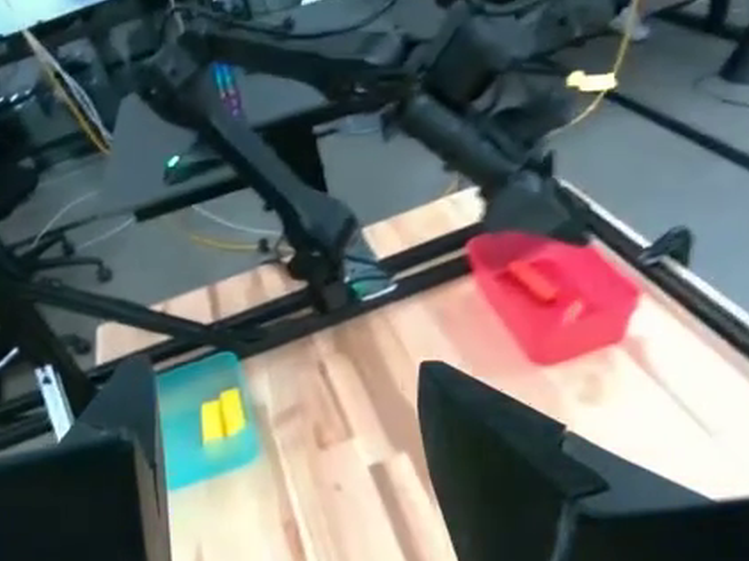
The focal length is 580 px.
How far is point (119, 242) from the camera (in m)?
2.789
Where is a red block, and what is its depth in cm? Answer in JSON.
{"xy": [561, 295], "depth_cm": 71.7}
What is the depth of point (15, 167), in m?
2.392
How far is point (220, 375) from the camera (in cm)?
72.2
